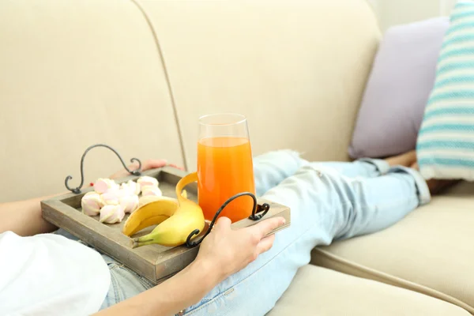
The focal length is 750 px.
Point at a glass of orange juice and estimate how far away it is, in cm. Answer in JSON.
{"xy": [224, 166], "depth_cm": 111.9}
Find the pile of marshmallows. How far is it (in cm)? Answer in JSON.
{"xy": [117, 197], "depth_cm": 121.3}
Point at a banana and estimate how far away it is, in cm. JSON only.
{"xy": [176, 220], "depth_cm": 105.5}
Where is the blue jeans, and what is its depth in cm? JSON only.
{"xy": [309, 227], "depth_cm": 132.5}
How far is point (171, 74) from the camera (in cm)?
155.3
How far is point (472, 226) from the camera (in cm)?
140.6
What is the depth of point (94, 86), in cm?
143.1
